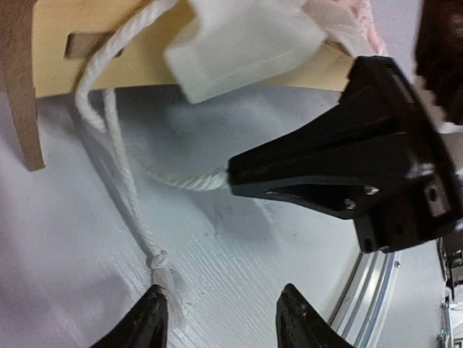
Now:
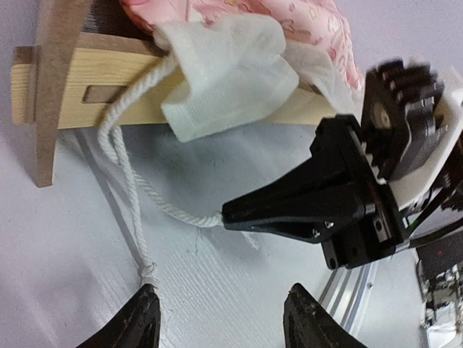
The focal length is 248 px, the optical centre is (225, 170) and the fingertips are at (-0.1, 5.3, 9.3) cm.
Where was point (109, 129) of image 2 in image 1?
[90, 89]
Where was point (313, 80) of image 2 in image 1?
[337, 37]
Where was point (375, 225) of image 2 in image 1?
[427, 194]
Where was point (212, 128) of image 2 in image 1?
[230, 85]
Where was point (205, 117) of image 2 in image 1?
[221, 69]
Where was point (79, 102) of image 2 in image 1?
[60, 58]
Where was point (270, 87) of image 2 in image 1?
[296, 35]
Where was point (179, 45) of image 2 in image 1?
out of view
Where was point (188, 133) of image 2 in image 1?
[200, 90]
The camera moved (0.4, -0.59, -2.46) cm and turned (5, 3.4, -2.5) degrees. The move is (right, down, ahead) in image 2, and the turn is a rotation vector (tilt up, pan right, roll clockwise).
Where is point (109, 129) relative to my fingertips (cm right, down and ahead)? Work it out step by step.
In image 1: (90, 89)
Lens distortion: too large to triangulate
Estimated depth ≈ 11.1 cm
Right of the camera ≈ -5.7 cm
Down from the camera ≈ -2.0 cm
Offset = (right, down, depth) − fingertips = (-5.7, -2.0, 11.1) − (-0.1, 5.3, 9.3) = (-5.6, -7.3, 1.8) cm
Is that point where the fingertips would close? no
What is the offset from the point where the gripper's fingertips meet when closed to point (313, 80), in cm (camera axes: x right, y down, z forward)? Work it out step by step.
In image 1: (337, 37)
Lens distortion: too large to triangulate
Estimated depth ≈ 18.7 cm
Right of the camera ≈ 7.3 cm
Down from the camera ≈ -7.4 cm
Offset = (right, down, depth) − fingertips = (7.3, -7.4, 18.7) − (-0.1, 5.3, 9.3) = (7.4, -12.7, 9.4) cm
Is that point where the fingertips would close? no
